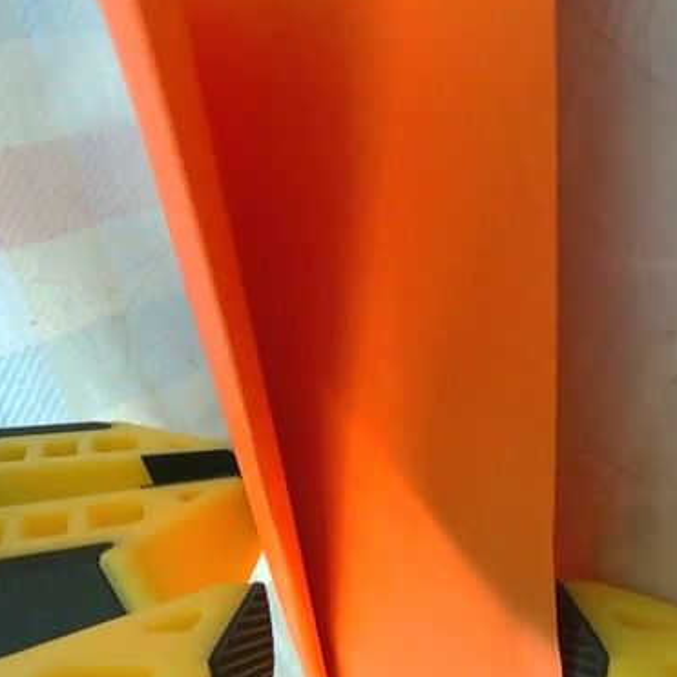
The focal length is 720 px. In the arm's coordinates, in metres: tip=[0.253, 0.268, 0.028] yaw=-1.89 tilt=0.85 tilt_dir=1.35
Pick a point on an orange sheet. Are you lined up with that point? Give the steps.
Orange sheet: at (373, 42)
Spot straight below the gripper: (462, 576)
Offset right in the image ≈ -0.018 m
Offset up in the image ≈ 0.066 m
Image right, in the arm's axes = (cos(yaw), sin(yaw)) = (cos(-1.89), sin(-1.89)) = (-0.314, -0.949)
Image up, in the arm's axes = (-sin(yaw), cos(yaw)) = (0.949, -0.314)
Move = offset right · image right + offset up · image up = -0.018 · (-0.314, -0.949) + 0.066 · (0.949, -0.314) = (0.068, -0.004) m
New position = tip + move = (0.253, 0.268) + (0.068, -0.004) = (0.321, 0.264) m
Distance to move = √(0.068² + (-0.004)²) = 0.068 m
Lined up (within 0.02 m)? 0.068 ≥ 0.02, so no
